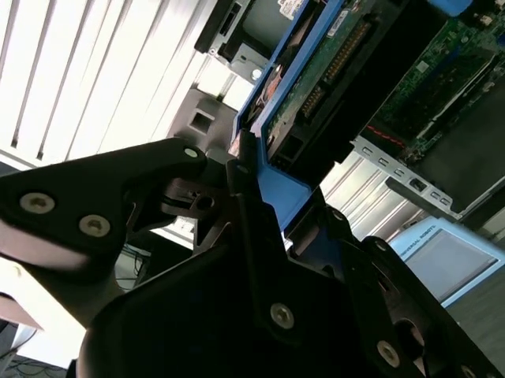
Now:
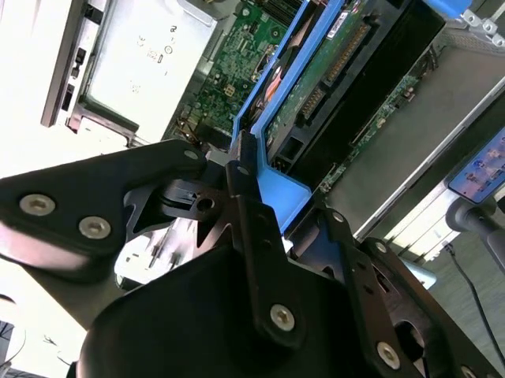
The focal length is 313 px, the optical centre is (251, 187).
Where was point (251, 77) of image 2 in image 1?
hidden
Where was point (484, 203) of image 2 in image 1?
out of view
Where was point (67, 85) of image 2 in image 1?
[233, 3]
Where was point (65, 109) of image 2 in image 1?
[224, 32]
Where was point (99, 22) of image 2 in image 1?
out of view
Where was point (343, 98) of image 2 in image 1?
moved
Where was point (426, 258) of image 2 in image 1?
[499, 237]
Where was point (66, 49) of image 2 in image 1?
out of view
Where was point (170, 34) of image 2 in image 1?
out of view
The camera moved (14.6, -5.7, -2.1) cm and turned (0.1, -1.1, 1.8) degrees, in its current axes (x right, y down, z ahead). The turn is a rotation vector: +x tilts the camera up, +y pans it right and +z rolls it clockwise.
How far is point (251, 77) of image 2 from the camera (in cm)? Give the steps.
In image 1: hidden, so can't triangulate
Estimated depth: about 40.8 cm
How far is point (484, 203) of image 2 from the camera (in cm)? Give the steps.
In image 1: out of view, so can't triangulate
Estimated depth: about 51.9 cm
